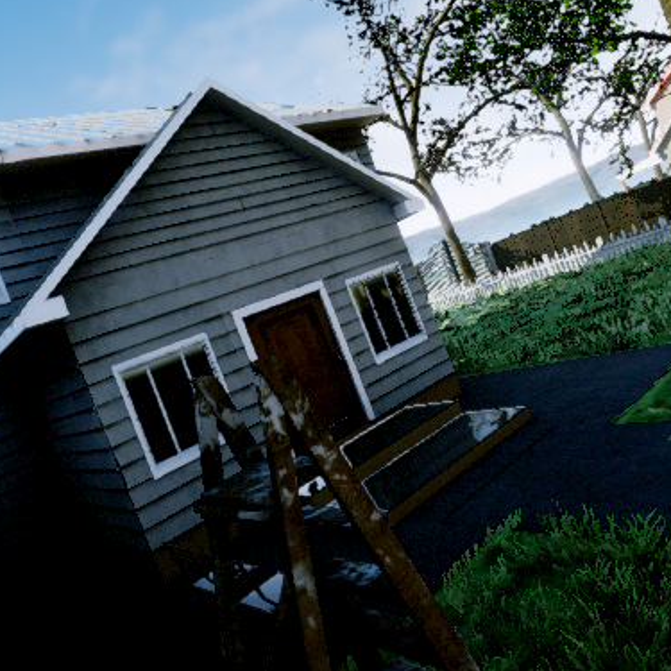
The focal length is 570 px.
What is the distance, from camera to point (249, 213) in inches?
318

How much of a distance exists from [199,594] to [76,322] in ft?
10.6

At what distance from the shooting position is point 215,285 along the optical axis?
745 centimetres

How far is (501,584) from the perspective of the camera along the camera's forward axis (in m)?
4.31

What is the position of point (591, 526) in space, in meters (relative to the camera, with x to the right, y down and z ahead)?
(1.92, 1.48, 4.82)

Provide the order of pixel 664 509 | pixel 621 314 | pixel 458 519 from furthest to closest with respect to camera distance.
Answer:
pixel 621 314 > pixel 458 519 > pixel 664 509

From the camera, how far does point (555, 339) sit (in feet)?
39.1

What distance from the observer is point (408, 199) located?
10.0 meters

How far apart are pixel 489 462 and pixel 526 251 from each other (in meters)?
32.1

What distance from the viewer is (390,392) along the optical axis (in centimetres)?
918

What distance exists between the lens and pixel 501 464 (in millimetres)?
6656

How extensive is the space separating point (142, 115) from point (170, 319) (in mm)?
9336

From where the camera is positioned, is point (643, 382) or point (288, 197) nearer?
point (643, 382)

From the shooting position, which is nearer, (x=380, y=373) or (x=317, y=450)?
(x=317, y=450)

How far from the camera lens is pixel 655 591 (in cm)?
382

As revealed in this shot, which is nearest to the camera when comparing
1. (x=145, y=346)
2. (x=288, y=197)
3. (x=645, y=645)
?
(x=645, y=645)

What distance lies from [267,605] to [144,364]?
344 cm

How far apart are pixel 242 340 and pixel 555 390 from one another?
4.52 metres

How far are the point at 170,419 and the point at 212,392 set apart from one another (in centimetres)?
454

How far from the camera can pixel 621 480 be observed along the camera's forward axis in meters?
5.43

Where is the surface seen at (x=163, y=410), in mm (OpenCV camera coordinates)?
(-2096, 906, 6651)

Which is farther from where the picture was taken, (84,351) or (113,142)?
(113,142)

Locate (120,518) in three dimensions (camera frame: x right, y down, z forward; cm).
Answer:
(-262, 221, 662)
